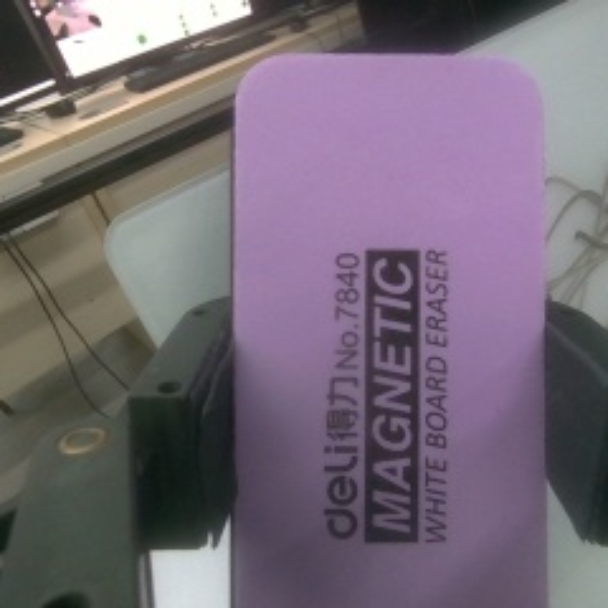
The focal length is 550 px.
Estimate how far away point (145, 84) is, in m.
1.43
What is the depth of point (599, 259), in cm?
16.1
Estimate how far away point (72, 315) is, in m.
1.36
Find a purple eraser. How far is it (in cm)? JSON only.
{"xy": [391, 513], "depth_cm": 8.6}
